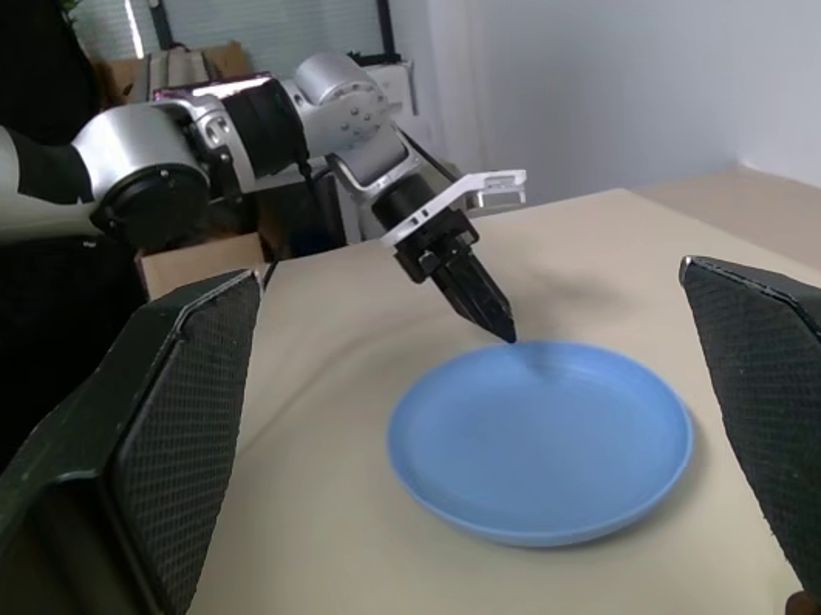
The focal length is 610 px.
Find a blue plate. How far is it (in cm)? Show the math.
Location: (535, 444)
Edge pixels: (388, 445), (691, 445)
Apparent size = 691 − 388 = 303 px
Physical size ≈ 17.5 cm
Distance from the camera = focal length × physical size ÷ apparent size = 610 × 17.5 ÷ 303 = 35.2 cm
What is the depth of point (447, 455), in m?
0.37
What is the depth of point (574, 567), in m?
0.29
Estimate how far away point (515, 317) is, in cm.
53.1
